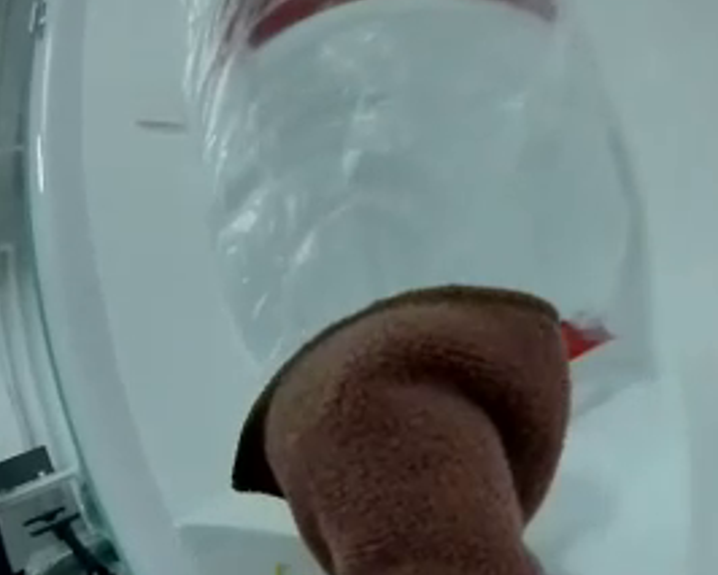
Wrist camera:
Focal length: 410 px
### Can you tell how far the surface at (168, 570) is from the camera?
22.4 inches.

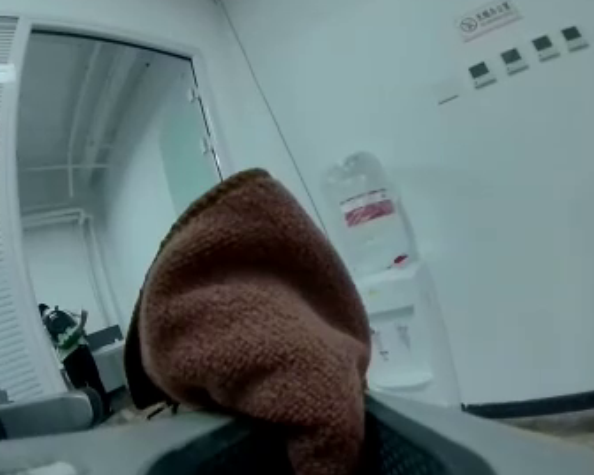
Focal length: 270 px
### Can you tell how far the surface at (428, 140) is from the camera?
37.4 inches.

